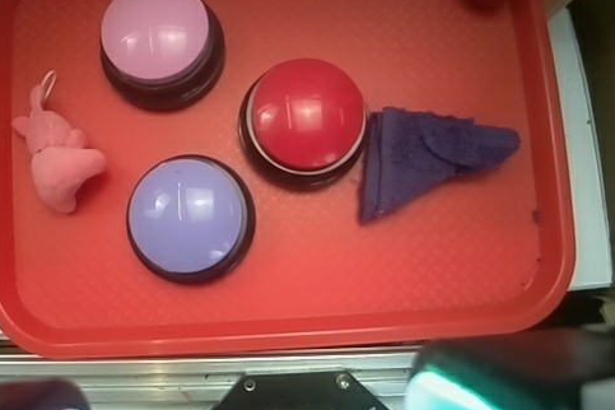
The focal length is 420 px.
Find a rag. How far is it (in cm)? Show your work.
Location: (427, 157)
Opposite edges: (410, 111), (442, 183)
Size in the image = √((442 − 410)² + (183 − 111)²) = 79 px
True size ≈ 5.2 cm
Depth = focal length × true size ÷ size in the image = 420 × 5.2 ÷ 79 = 27.6 cm
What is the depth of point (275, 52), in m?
0.290
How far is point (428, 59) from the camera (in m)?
0.293
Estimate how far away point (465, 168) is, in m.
0.271
